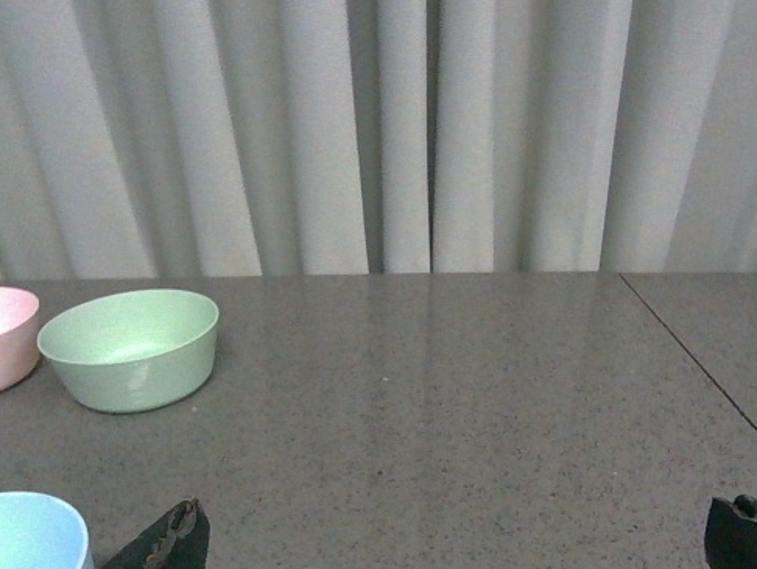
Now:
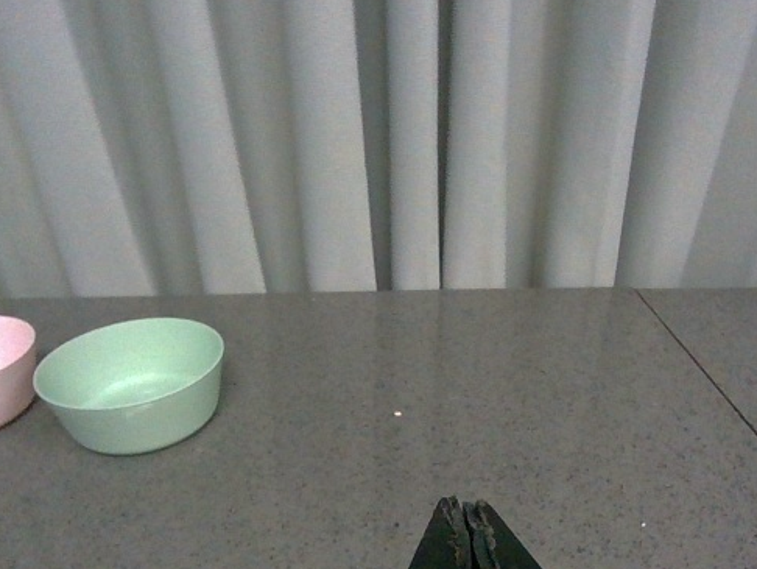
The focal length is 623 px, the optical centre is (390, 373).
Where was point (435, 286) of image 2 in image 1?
[425, 269]
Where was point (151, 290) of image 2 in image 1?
[151, 273]
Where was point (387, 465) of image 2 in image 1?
[372, 423]
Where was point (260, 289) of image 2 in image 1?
[256, 272]
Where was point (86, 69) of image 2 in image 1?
[92, 58]
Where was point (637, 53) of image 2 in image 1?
[616, 45]
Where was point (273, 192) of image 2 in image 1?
[269, 179]
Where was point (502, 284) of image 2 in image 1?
[490, 268]
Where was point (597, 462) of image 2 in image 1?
[574, 421]
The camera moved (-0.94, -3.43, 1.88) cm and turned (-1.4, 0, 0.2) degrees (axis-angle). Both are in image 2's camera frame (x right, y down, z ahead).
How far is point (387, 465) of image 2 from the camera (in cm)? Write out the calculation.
In image 1: (372, 423)
Lens distortion: small
Corrected for the turn = (372, 423) rotated by (1.4, 0, -0.2) degrees = (372, 408)
Shift in y = 408 - 465 = -57 px
Pixels from centre = 408 - 373 = 35 px
Depth = (focal length · move down - pixels from centre · move ahead) / shift = (623 · (-3.43) - 35 · 1.88) / (-57) = (-2136.89 - 65.8) / (-57) = -2202.69 / (-57) = 38.6 cm
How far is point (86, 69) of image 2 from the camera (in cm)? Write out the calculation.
In image 1: (92, 58)
Lens distortion: small
Corrected for the turn = (92, 58) rotated by (1.4, 0, -0.2) degrees = (87, 40)
Shift in y = 40 - 69 = -29 px
Pixels from centre = 40 - 373 = -333 px
Depth = (focal length · move down - pixels from centre · move ahead) / shift = (623 · (-3.43) - (-333) · 1.88) / (-29) = (-2136.89 - (-626.04)) / (-29) = -1510.85 / (-29) = 52.1 cm
